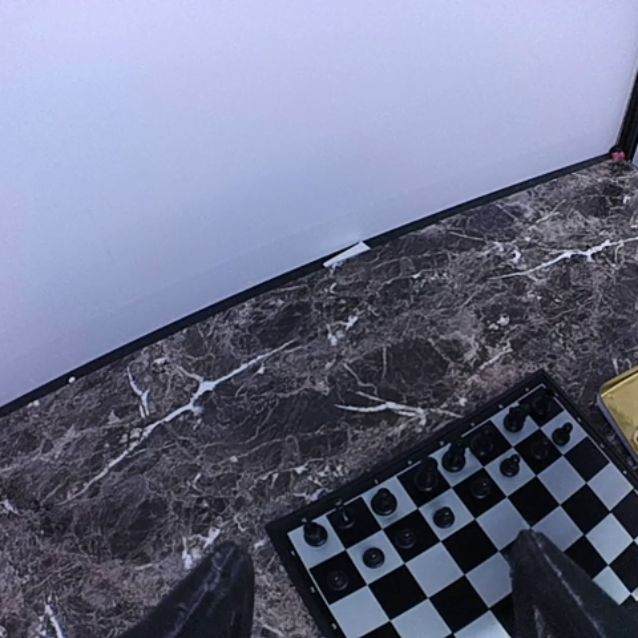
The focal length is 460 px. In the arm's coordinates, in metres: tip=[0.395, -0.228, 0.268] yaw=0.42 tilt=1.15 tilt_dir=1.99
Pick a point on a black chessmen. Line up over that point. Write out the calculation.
Black chessmen: pixel (382, 504)
Spot straight below the gripper: (384, 625)
Gap right in the image ≈ 0.000 m
Gap up in the image ≈ 0.091 m
Image right, in the arm's axes = (cos(yaw), sin(yaw)) = (cos(0.42), sin(0.42)) = (0.913, 0.408)
Image up, in the arm's axes = (-sin(yaw), cos(yaw)) = (-0.408, 0.913)
Move = gap right · image right + gap up · image up = 0.000 · (0.913, 0.408) + 0.091 · (-0.408, 0.913) = (-0.037, 0.083) m
Target = tip + move = (0.395, -0.228) + (-0.037, 0.083) = (0.358, -0.145) m
Length of the move = √((-0.037)² + 0.083²) = 0.091 m
Already lined up (within 0.02 m)? 0.091 ≥ 0.02, so no
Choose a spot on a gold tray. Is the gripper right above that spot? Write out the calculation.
Gold tray: pixel (625, 398)
Spot straight below the gripper: (384, 625)
Gap right in the image ≈ 0.238 m
Gap up in the image ≈ 0.183 m
Image right, in the arm's axes = (cos(yaw), sin(yaw)) = (cos(0.42), sin(0.42)) = (0.913, 0.408)
Image up, in the arm's axes = (-sin(yaw), cos(yaw)) = (-0.408, 0.913)
Move = gap right · image right + gap up · image up = 0.238 · (0.913, 0.408) + 0.183 · (-0.408, 0.913) = (0.143, 0.264) m
Target = tip + move = (0.395, -0.228) + (0.143, 0.264) = (0.538, 0.036) m
Length of the move = √(0.143² + 0.264²) = 0.300 m
Lined up (within 0.02 m)? 0.300 ≥ 0.02, so no
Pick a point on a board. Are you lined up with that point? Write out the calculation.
Board: pixel (441, 581)
Spot straight below the gripper: (384, 625)
Gap right in the image ≈ 0.042 m
Gap up in the image ≈ 0.030 m
Image right, in the arm's axes = (cos(yaw), sin(yaw)) = (cos(0.42), sin(0.42)) = (0.913, 0.408)
Image up, in the arm's axes = (-sin(yaw), cos(yaw)) = (-0.408, 0.913)
Move = gap right · image right + gap up · image up = 0.042 · (0.913, 0.408) + 0.030 · (-0.408, 0.913) = (0.026, 0.045) m
Target = tip + move = (0.395, -0.228) + (0.026, 0.045) = (0.421, -0.183) m
Length of the move = √(0.026² + 0.045²) = 0.052 m
Lined up (within 0.02 m)? 0.052 ≥ 0.02, so no
